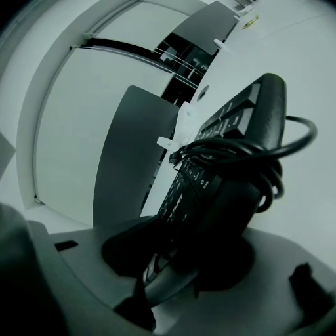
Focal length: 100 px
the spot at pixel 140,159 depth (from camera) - 40.1 cm
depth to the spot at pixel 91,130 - 48.8 cm
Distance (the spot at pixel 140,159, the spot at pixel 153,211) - 20.6 cm
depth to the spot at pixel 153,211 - 32.9 cm
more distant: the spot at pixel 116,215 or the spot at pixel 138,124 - The spot at pixel 116,215
